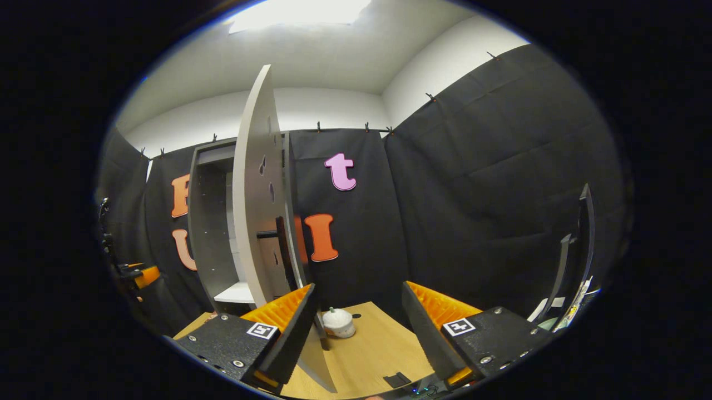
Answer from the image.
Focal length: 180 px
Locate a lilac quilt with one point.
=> I can't tell, because I don't see any lilac quilt.
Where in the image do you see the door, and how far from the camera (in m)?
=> <257, 194>, 0.22 meters
